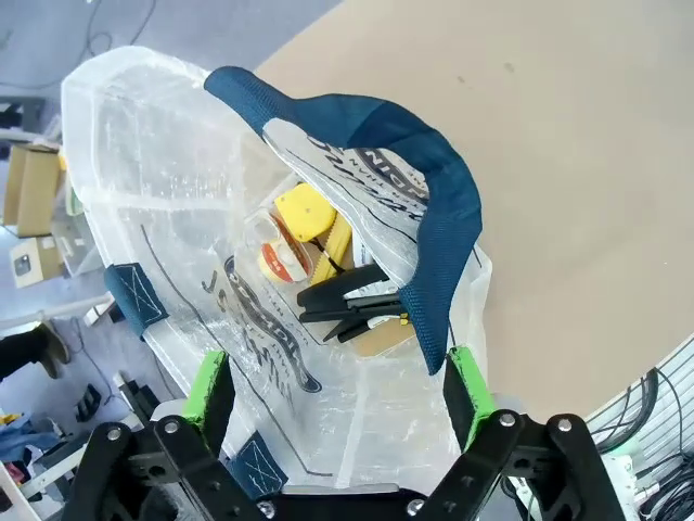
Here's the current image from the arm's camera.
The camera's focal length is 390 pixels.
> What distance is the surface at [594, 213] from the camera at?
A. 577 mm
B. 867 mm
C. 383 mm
C
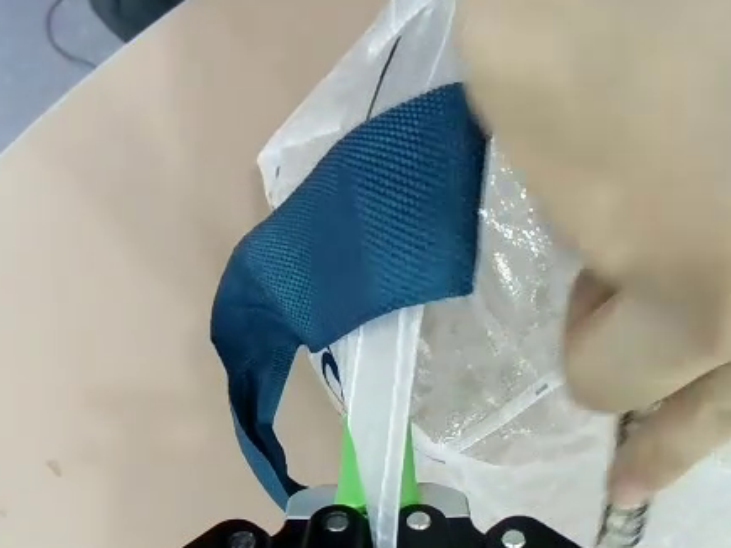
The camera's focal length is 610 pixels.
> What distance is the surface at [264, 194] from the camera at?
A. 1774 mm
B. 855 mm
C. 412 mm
C
